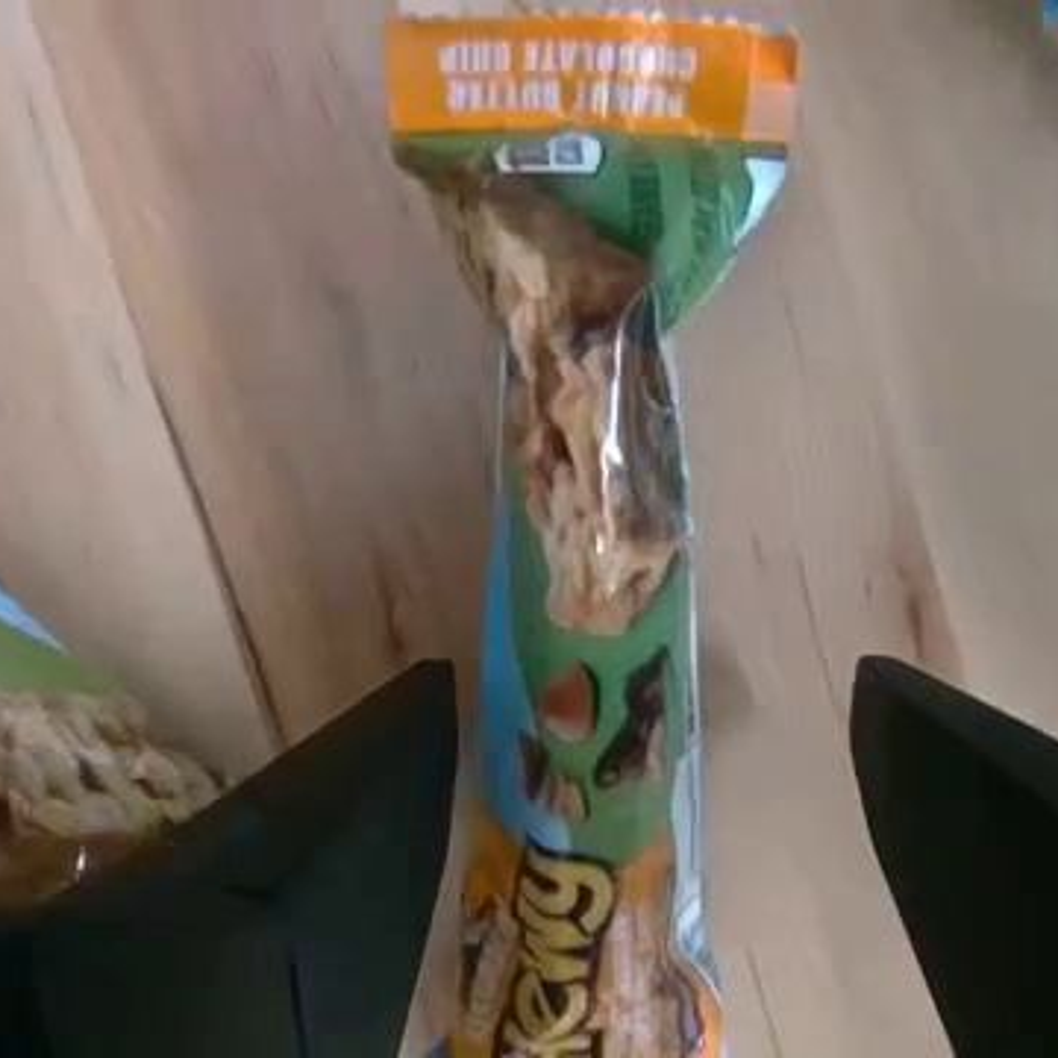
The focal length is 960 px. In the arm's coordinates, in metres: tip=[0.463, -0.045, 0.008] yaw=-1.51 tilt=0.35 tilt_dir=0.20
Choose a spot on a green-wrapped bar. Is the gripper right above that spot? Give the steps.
Green-wrapped bar: pixel (595, 559)
Where the gripper would land: (659, 691)
Offset right in the image ~ -0.007 m
Offset up in the image ~ 0.016 m
Image right, in the arm's axes = (cos(yaw), sin(yaw)) = (cos(-1.51), sin(-1.51)) = (0.061, -0.998)
Image up, in the arm's axes = (-sin(yaw), cos(yaw)) = (0.998, 0.061)
Move = offset right * image right + offset up * image up = -0.007 * (0.061, -0.998) + 0.016 * (0.998, 0.061) = (0.016, 0.008) m
New position = tip + move = (0.463, -0.045) + (0.016, 0.008) = (0.479, -0.037) m
Length of the move = sqrt(0.016**2 + 0.008**2) = 0.018 m
Lined up (within 0.02 m)? 0.018 < 0.02, so yes
